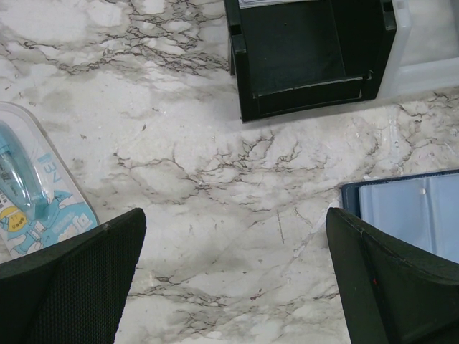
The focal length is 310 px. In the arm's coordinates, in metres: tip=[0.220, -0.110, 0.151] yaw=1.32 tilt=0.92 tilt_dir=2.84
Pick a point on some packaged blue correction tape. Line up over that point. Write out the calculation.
Packaged blue correction tape: pixel (39, 211)
Spot straight below the gripper: (232, 201)
Error right in the image ≈ -0.169 m
Error up in the image ≈ -0.007 m
Image right, in the arm's axes = (cos(yaw), sin(yaw)) = (cos(1.32), sin(1.32)) = (0.248, 0.969)
Image up, in the arm's axes = (-sin(yaw), cos(yaw)) = (-0.969, 0.248)
Move = error right · image right + error up · image up = -0.169 · (0.248, 0.969) + (-0.007) · (-0.969, 0.248) = (-0.035, -0.165) m
Goal = tip + move = (0.220, -0.110) + (-0.035, -0.165) = (0.185, -0.275) m
Distance to move = √((-0.035)² + (-0.165)²) = 0.169 m
Lined up before the move (within 0.02 m)? 0.169 ≥ 0.02, so no
